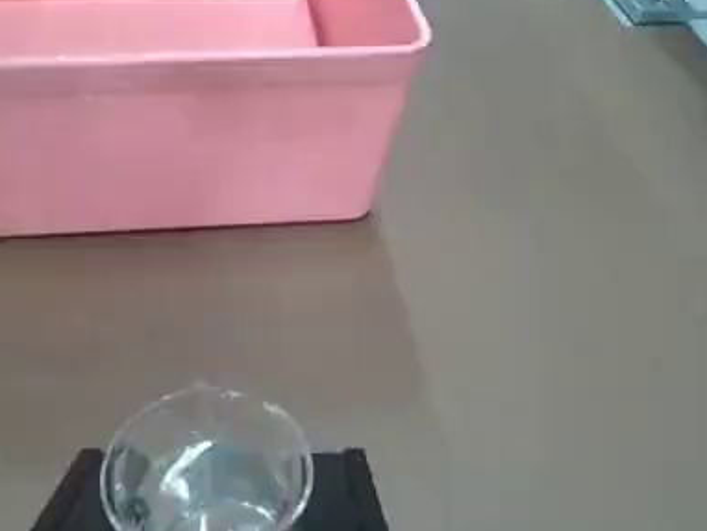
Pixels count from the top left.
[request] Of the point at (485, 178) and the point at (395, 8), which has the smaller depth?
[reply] The point at (395, 8)
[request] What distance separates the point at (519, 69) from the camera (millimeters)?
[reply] 469 millimetres
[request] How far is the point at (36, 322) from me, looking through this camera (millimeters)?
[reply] 295 millimetres
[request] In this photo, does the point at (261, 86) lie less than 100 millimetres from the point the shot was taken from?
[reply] No
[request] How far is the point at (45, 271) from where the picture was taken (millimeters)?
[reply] 314 millimetres
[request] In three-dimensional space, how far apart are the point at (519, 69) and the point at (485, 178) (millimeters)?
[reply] 114 millimetres
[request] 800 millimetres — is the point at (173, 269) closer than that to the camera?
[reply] Yes
